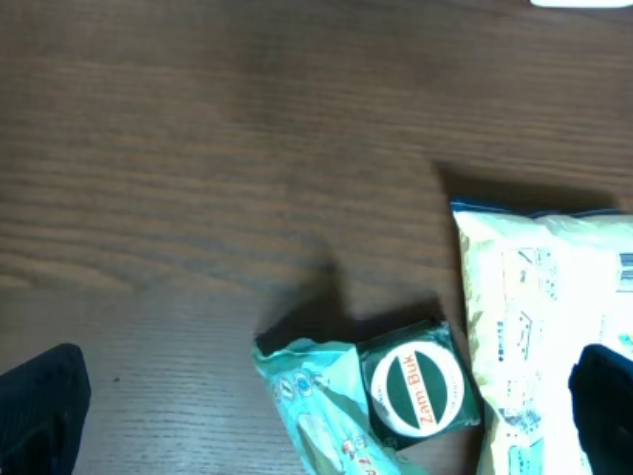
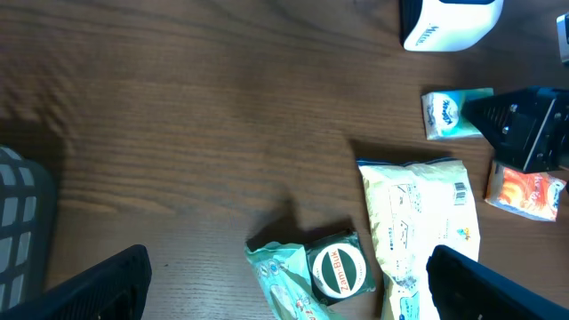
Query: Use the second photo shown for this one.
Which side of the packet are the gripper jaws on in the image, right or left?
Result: Left.
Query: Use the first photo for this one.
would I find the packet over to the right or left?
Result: Right.
